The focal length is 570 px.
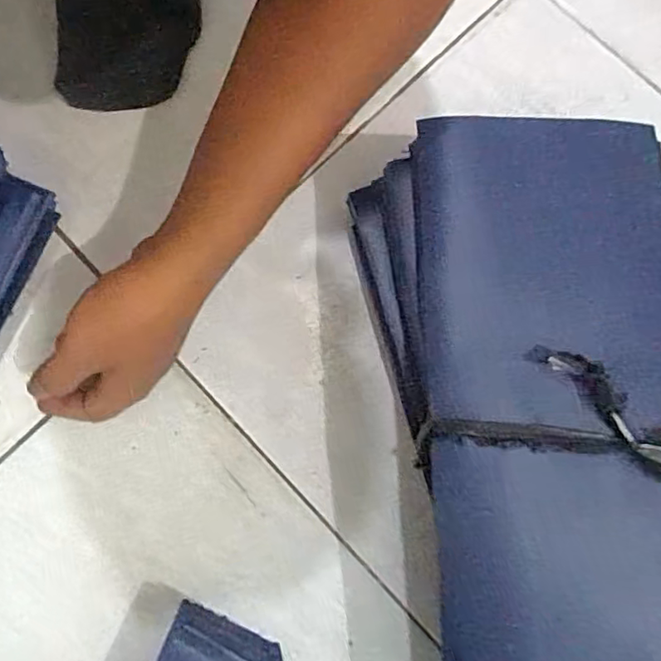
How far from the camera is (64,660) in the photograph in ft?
1.172

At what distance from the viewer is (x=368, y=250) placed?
38.9 cm

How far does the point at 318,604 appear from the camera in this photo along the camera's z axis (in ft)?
1.263

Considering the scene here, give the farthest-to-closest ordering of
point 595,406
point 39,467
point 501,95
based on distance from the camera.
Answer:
point 501,95
point 39,467
point 595,406

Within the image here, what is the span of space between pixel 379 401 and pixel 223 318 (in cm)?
12.2

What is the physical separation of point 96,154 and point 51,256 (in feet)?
0.279

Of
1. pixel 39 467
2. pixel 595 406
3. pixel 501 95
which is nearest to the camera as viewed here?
pixel 595 406

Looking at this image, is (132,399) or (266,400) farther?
(266,400)

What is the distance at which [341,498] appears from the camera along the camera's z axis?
393mm

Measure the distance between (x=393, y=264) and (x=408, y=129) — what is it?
5.20 inches

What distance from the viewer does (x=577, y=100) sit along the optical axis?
0.444 m

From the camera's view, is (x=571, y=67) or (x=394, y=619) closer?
(x=394, y=619)

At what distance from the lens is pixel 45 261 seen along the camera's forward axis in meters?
0.384

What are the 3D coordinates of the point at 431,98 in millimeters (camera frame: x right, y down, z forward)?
(72, -176, 434)

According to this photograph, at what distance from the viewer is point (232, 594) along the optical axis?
377 millimetres

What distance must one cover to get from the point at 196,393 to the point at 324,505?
0.372 feet

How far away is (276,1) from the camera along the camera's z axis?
26.3cm

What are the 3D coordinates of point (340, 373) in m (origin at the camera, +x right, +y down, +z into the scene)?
(0.003, 0.028, 0.404)

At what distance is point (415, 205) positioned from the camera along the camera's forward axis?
348 millimetres

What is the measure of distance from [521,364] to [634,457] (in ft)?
0.220

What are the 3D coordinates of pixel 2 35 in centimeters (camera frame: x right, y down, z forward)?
(-26.5, -23.8, 41.4)

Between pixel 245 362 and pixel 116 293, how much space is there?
0.131 meters

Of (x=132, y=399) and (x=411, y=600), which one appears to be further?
(x=411, y=600)
